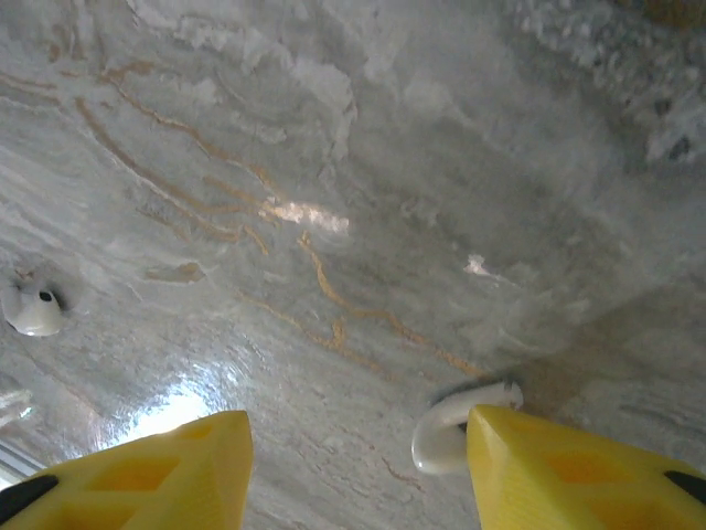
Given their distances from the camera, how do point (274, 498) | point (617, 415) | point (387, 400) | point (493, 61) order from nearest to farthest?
point (493, 61)
point (617, 415)
point (387, 400)
point (274, 498)

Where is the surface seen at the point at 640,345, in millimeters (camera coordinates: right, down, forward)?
(52, 15, 78)

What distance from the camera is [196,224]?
110 millimetres

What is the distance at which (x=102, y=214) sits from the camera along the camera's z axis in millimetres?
125

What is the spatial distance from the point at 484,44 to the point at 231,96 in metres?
0.051

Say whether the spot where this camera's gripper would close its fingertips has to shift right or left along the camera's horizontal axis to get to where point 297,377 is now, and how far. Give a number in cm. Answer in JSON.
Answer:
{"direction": "left", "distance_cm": 1.8}

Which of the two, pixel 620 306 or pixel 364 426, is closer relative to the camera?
pixel 620 306

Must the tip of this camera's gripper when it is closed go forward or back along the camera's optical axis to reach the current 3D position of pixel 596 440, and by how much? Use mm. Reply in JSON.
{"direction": "back", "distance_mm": 21}

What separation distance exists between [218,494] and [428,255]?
0.058 meters

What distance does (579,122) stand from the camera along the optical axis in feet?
0.213

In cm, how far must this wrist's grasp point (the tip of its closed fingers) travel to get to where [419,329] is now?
2.5

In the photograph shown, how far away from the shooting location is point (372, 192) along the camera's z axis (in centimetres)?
8.5

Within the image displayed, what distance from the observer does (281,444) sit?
0.478ft

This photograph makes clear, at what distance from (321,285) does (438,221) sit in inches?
1.34

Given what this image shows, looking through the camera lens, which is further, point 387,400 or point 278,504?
point 278,504

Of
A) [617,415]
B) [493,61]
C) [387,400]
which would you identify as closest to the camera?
[493,61]

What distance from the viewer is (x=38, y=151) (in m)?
0.123

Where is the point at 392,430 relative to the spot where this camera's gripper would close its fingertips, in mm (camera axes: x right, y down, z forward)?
(9, 10, 25)

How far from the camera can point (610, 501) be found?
0.058 metres

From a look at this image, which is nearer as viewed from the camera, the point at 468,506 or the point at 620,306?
the point at 620,306

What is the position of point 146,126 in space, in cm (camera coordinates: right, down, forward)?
(-4.9, -3.3, 10.1)

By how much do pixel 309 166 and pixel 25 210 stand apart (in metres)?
0.112

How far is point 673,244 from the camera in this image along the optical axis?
6.8 cm

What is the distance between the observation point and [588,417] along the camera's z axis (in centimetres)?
9.0

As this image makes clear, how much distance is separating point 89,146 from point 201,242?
39 mm

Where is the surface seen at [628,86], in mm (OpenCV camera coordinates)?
(39, -25, 60)

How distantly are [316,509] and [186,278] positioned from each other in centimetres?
9.9
